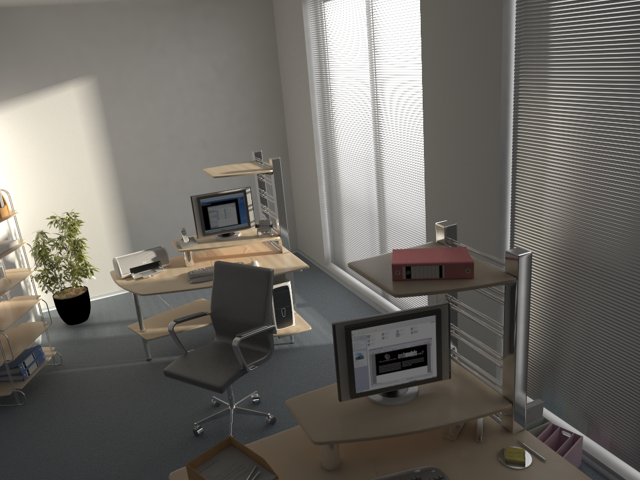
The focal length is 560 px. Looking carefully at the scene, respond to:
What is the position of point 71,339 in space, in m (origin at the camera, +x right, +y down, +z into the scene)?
(-2.35, 0.94, 5.28)

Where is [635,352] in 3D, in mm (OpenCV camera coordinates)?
(1620, 578, 2870)

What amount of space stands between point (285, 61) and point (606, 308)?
438cm

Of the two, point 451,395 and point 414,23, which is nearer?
point 451,395

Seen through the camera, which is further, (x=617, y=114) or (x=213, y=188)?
(x=213, y=188)

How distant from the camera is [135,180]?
600 centimetres

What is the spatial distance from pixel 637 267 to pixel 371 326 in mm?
1437

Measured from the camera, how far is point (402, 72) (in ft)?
13.9

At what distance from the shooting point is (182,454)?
3.60 metres

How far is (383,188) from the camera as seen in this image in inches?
192

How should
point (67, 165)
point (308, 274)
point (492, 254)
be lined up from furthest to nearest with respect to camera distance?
point (308, 274), point (67, 165), point (492, 254)

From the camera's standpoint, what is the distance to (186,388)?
4.32m

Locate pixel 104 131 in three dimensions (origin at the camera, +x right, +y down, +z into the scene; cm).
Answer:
(-222, -111, 575)

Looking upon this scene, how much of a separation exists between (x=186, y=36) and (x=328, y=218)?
242 cm

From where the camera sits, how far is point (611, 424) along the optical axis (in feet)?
10.2

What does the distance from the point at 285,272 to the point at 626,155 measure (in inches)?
102

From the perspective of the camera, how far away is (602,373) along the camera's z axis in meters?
3.10

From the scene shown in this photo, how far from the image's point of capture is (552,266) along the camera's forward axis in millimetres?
3269

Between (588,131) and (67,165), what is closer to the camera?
(588,131)

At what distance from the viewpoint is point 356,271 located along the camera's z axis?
241 centimetres

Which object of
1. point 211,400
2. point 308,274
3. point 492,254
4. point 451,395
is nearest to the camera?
point 451,395

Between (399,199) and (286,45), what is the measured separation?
96.2 inches

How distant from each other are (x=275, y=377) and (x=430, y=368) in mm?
2135
